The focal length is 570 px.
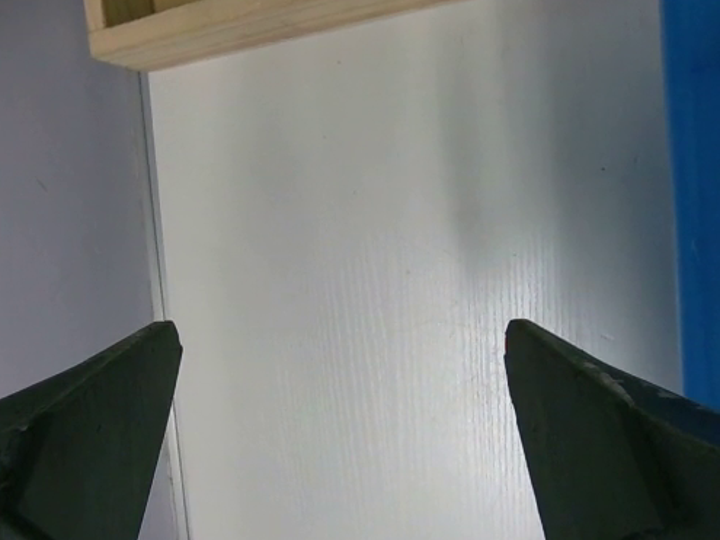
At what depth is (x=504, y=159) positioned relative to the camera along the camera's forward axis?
30.9 cm

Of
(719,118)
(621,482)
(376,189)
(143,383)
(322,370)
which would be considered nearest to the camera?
(621,482)

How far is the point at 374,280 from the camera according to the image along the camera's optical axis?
0.348 m

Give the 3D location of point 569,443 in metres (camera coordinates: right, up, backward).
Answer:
(0.039, -0.032, -0.107)

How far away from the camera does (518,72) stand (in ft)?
0.985

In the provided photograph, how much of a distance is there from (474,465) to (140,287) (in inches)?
11.53

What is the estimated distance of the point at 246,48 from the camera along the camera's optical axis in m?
0.358

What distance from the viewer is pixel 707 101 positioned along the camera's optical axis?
0.545 feet

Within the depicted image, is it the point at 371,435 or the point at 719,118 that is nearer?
the point at 719,118

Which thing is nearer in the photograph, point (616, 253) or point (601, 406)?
point (601, 406)

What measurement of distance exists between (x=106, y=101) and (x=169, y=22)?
0.460ft

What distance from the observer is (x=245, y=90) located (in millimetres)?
366

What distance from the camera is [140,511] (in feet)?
0.395

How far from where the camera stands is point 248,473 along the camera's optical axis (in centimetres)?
40.5

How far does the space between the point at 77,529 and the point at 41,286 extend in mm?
338

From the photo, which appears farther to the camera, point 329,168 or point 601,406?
point 329,168

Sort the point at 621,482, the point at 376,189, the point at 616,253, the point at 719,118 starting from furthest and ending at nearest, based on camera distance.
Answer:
1. the point at 376,189
2. the point at 616,253
3. the point at 719,118
4. the point at 621,482

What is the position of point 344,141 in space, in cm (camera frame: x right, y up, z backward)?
(-1.0, 7.8, -34.4)

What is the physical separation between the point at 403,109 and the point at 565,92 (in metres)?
0.088

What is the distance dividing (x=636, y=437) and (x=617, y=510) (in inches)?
0.57

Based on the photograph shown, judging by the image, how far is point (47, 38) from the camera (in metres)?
0.385

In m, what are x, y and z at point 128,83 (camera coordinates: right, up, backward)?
(-0.184, 0.148, -0.443)

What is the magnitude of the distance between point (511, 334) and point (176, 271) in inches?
12.37
